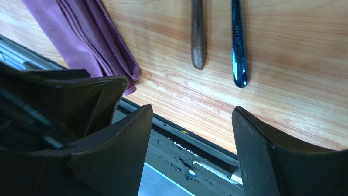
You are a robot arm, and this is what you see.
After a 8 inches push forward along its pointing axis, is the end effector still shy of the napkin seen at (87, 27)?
no
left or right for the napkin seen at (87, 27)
left
